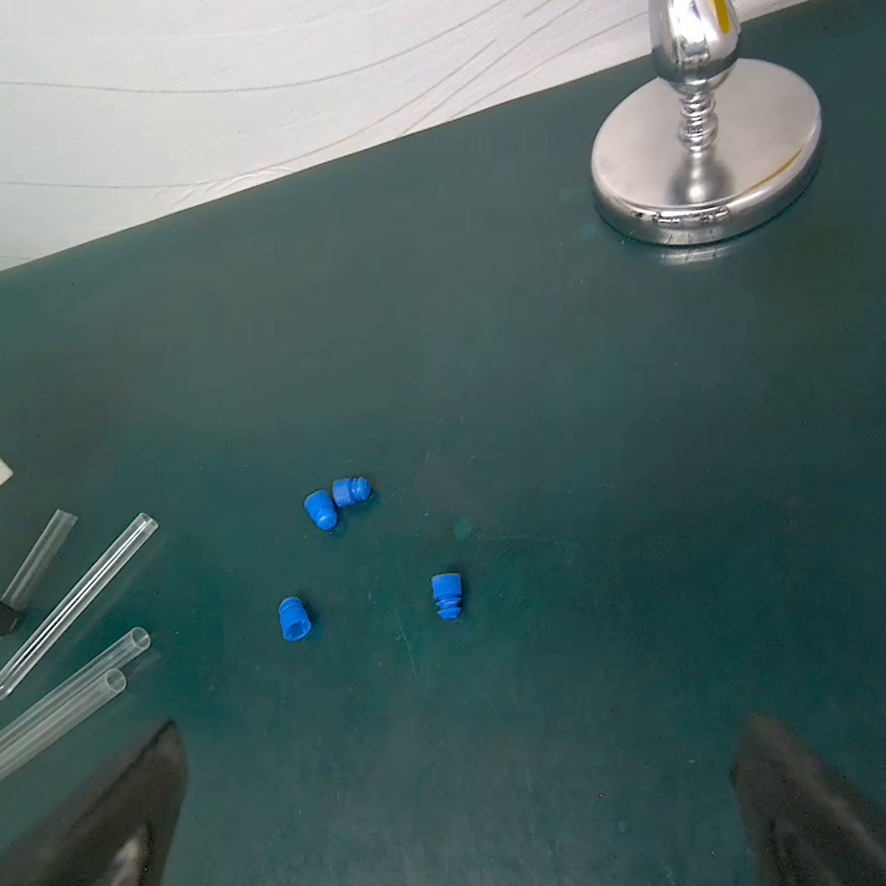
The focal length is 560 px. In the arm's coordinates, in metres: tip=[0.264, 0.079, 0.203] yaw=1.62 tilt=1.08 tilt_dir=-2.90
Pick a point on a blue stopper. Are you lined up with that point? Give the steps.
Blue stopper: at (293, 617)
Going straight down, the gripper lands at: (608, 799)
Gap right in the picture ≈ -0.169 m
Gap up in the picture ≈ 0.086 m
Picture right, in the arm's axes = (cos(yaw), sin(yaw)) = (cos(1.62), sin(1.62)) = (-0.049, 0.999)
Picture up, in the arm's axes = (-sin(yaw), cos(yaw)) = (-0.999, -0.049)
Move = gap right · picture right + gap up · picture up = -0.169 · (-0.049, 0.999) + 0.086 · (-0.999, -0.049) = (-0.078, -0.173) m
Target = tip + move = (0.264, 0.079) + (-0.078, -0.173) = (0.186, -0.094) m
Length of the move = √((-0.078)² + (-0.173)²) = 0.190 m
Lined up (within 0.02 m)? 0.190 ≥ 0.02, so no
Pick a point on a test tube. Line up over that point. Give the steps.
Test tube: at (143, 526)
Going straight down, the gripper lands at: (608, 799)
Gap right in the picture ≈ -0.319 m
Gap up in the picture ≈ 0.165 m
Picture right, in the arm's axes = (cos(yaw), sin(yaw)) = (cos(1.62), sin(1.62)) = (-0.049, 0.999)
Picture up, in the arm's axes = (-sin(yaw), cos(yaw)) = (-0.999, -0.049)
Move = gap right · picture right + gap up · picture up = -0.319 · (-0.049, 0.999) + 0.165 · (-0.999, -0.049) = (-0.149, -0.327) m
Target = tip + move = (0.264, 0.079) + (-0.149, -0.327) = (0.115, -0.248) m
Length of the move = √((-0.149)² + (-0.327)²) = 0.359 m
Lined up before the move (within 0.02 m)? 0.359 ≥ 0.02, so no
